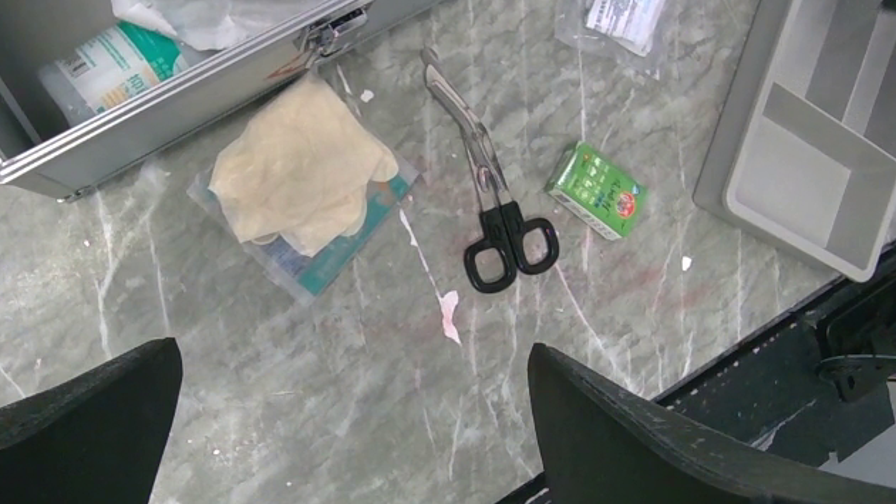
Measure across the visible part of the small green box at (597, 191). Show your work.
Physical span ≈ 3.8 cm
Endpoints: (579, 215), (617, 167)
Span in the image = √((617 - 579)² + (215 - 167)²) = 61 px
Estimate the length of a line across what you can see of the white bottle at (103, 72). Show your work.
Physical span ≈ 5.2 cm
Endpoints: (55, 100), (165, 38)
Span in the image = √((165 - 55)² + (100 - 38)²) = 126 px
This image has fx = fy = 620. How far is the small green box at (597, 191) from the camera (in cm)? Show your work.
Distance from the camera = focal length · physical span / span in the image = 620 · 3.8 / 61 = 38.6 cm
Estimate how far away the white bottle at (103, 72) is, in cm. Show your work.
Distance from the camera = focal length · physical span / span in the image = 620 · 5.2 / 126 = 25.6 cm
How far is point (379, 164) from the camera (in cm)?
33.4
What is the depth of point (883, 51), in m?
0.46
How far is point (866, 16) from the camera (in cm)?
43.2
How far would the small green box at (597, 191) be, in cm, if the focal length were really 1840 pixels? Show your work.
Distance from the camera = focal length · physical span / span in the image = 1840 · 3.8 / 61 = 114.6 cm
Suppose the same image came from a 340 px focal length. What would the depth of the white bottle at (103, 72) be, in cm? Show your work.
Distance from the camera = focal length · physical span / span in the image = 340 · 5.2 / 126 = 14.0 cm
